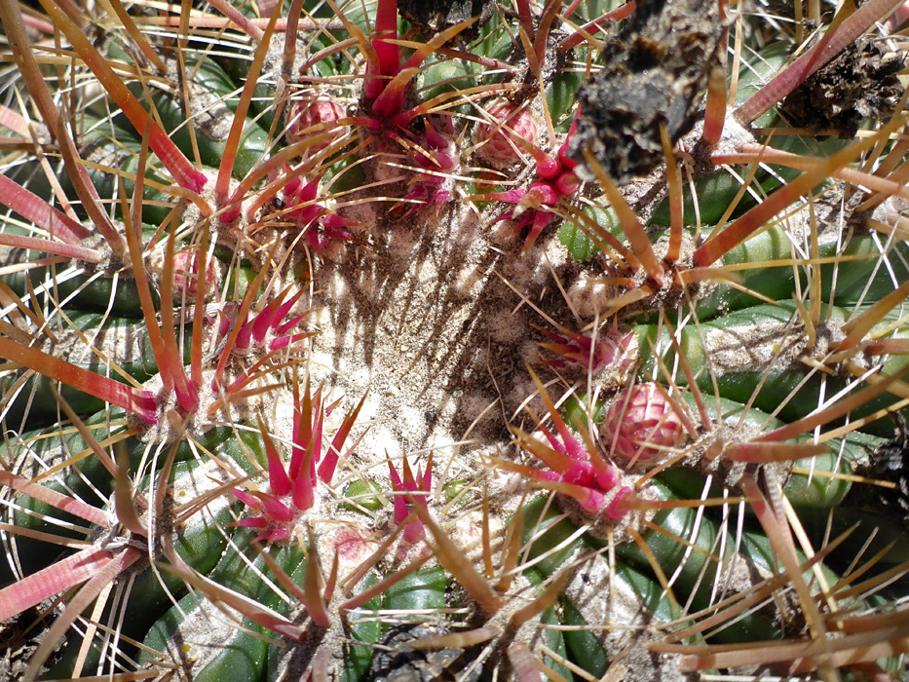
- the pink bud at center at (643,426) real width (cm): 1.8
- depth at the pink bud at center at (643,426) (cm): 20.0
